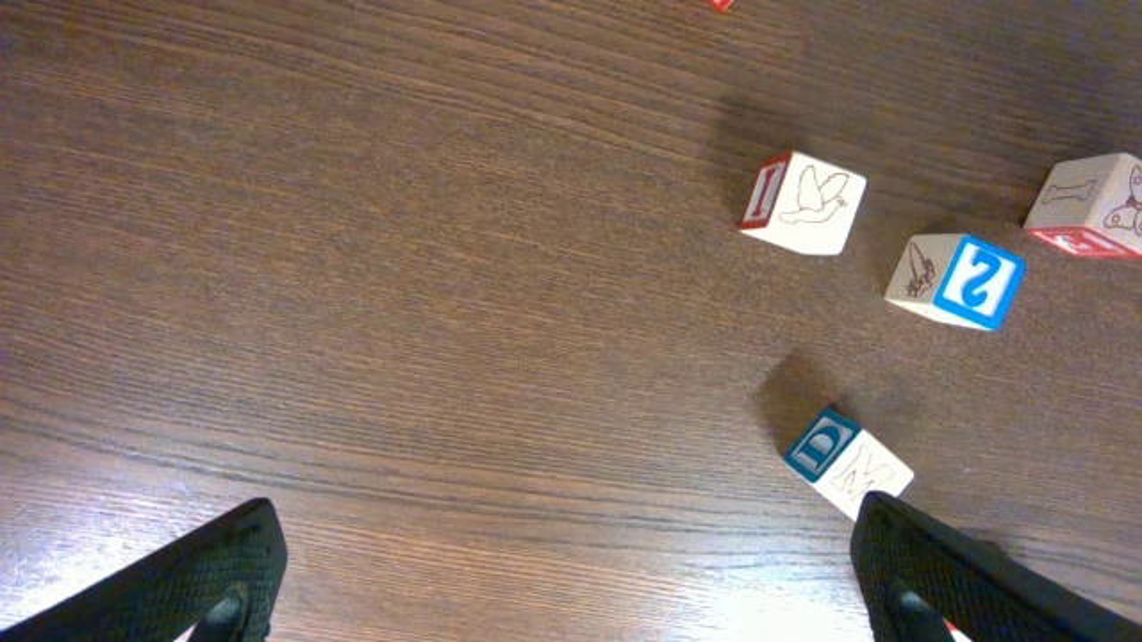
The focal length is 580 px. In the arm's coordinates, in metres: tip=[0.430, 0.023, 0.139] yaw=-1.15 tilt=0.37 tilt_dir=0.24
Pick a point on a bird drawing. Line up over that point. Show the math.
Bird drawing: at (818, 195)
Where the gripper would land: (544, 372)
Gap right in the picture ≈ 0.098 m
Gap up in the picture ≈ 0.070 m
Picture right, in the arm's axes = (cos(yaw), sin(yaw)) = (cos(-1.15), sin(-1.15)) = (0.408, -0.913)
Picture up, in the arm's axes = (-sin(yaw), cos(yaw)) = (0.913, 0.408)
Move = gap right × picture right + gap up × picture up = 0.098 × (0.408, -0.913) + 0.070 × (0.913, 0.408) = (0.104, -0.061) m
New position = tip + move = (0.430, 0.023) + (0.104, -0.061) = (0.534, -0.038) m
Distance to move = √(0.104² + (-0.061)²) = 0.121 m
Lined up to begin with (within 0.02 m)? 0.121 ≥ 0.02, so no
